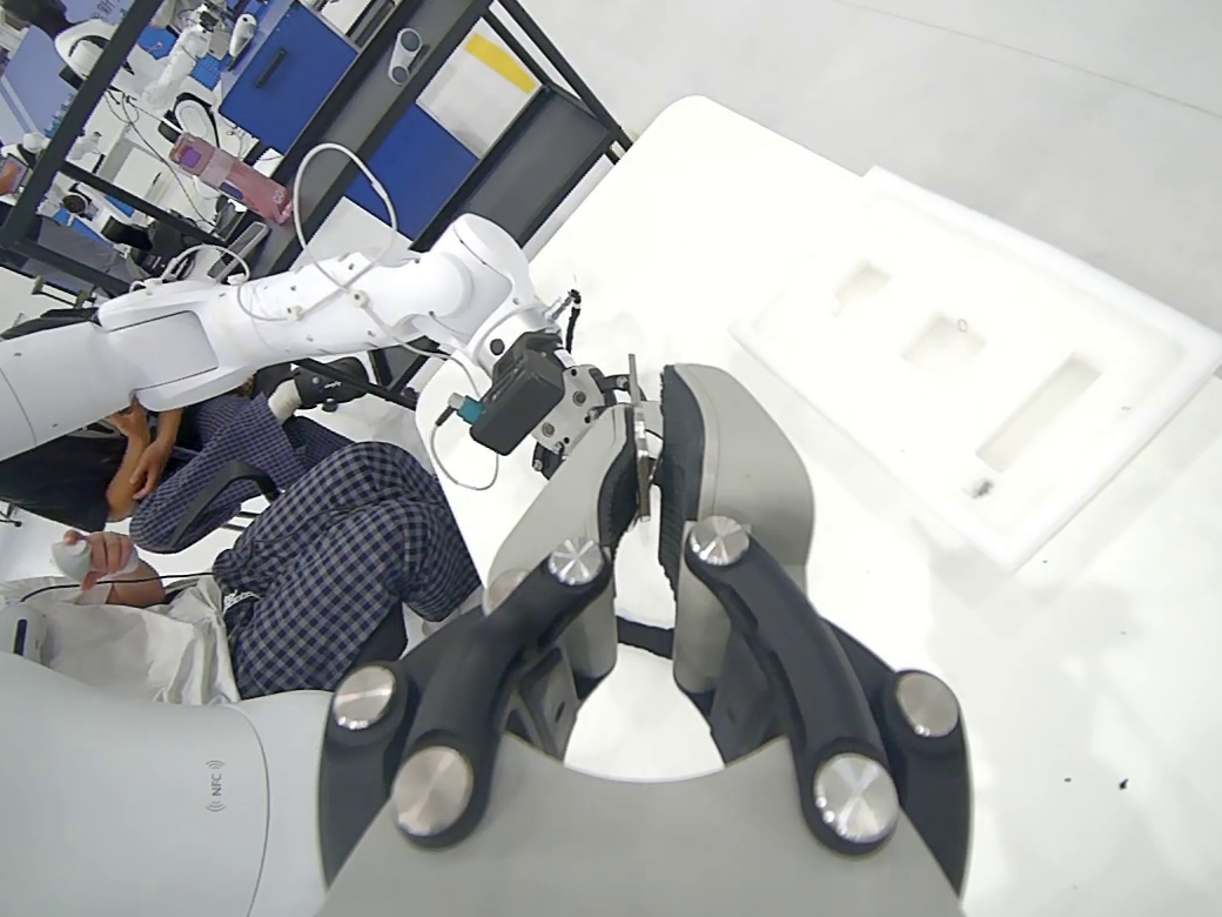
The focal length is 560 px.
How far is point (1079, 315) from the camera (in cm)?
38.6
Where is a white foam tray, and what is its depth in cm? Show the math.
Position in the image: (989, 366)
Opposite edges: (846, 219), (1123, 465)
Size in the image = √((1123 - 846)² + (465 - 219)²) = 370 px
Actual size ≈ 29.3 cm
Distance = focal length × actual size / size in the image = 560 × 29.3 / 370 = 44.3 cm
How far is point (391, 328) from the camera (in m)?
0.464
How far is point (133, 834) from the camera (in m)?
0.337
